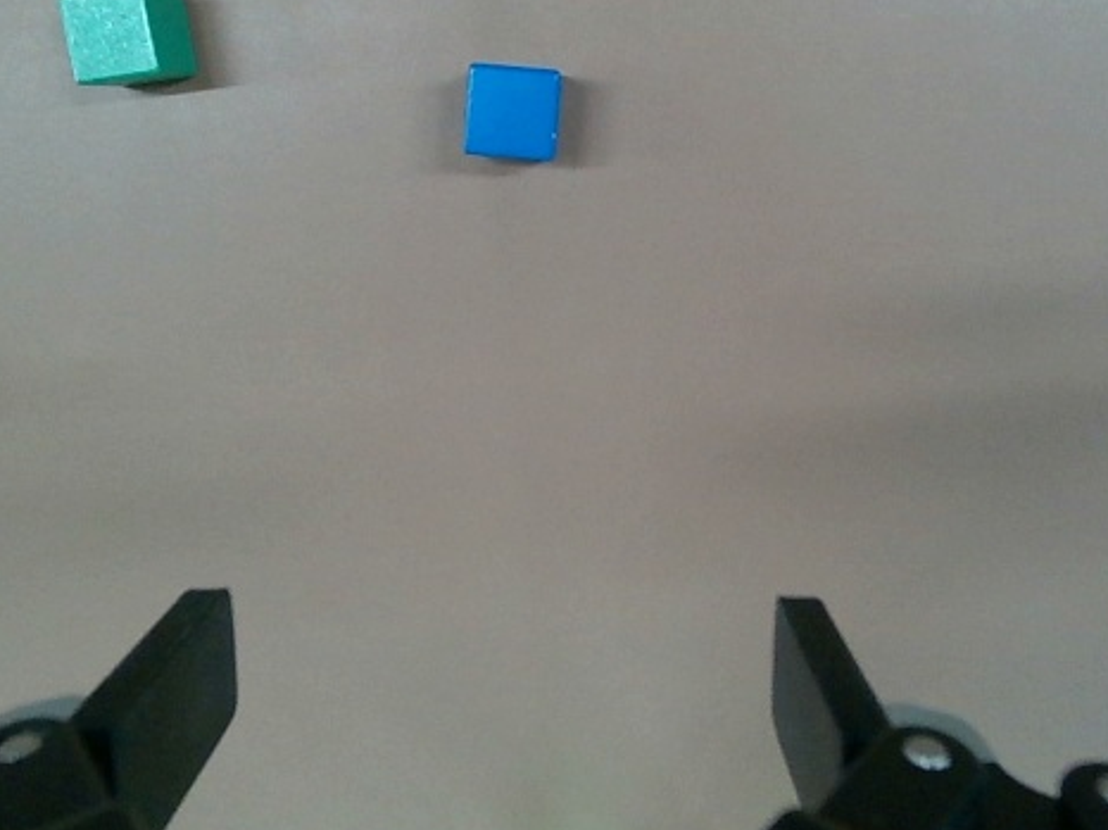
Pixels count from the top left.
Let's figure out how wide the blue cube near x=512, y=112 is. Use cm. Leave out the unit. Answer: 5.0
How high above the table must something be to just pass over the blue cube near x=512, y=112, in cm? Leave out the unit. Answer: 5.4
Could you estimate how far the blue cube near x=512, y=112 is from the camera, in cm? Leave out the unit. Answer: 49.7
